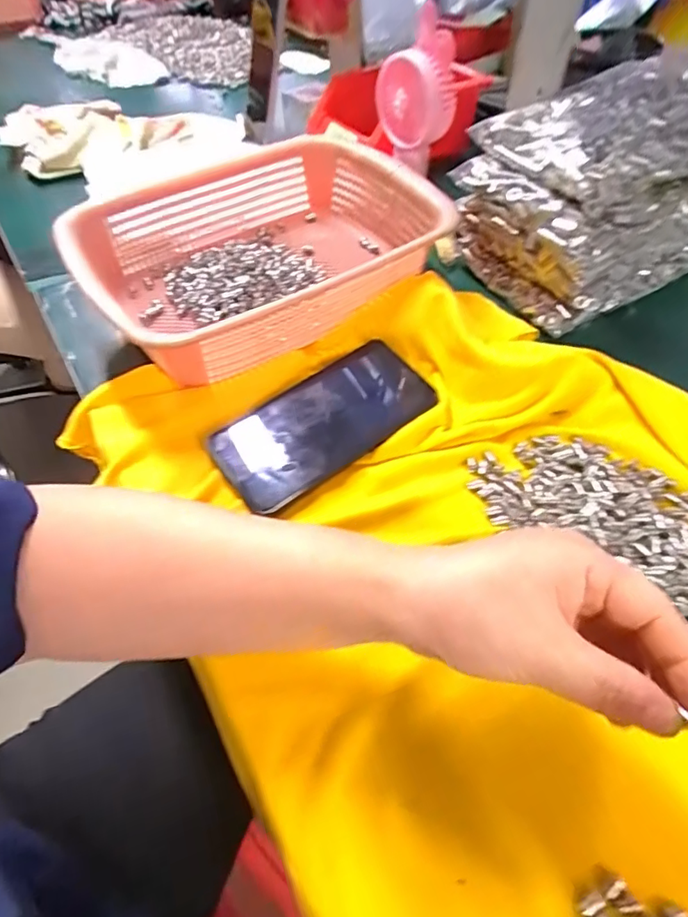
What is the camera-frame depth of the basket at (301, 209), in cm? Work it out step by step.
Opposite edges: (98, 307), (449, 198)
True span across the view ≈ 31.9 cm
Apparent span = √((449 − 98)² + (307 − 198)²) = 368 px
Focal length ≈ 510 px
Distance from the camera = focal length × true span / apparent span = 510 × 31.9 / 368 = 44.2 cm
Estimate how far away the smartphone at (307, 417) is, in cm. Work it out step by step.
Opposite edges: (229, 484), (409, 366)
True span across the view ≈ 15.5 cm
Apparent span = √((409 − 229)² + (484 − 366)²) = 215 px
Distance from the camera = focal length × true span / apparent span = 510 × 15.5 / 215 = 36.8 cm
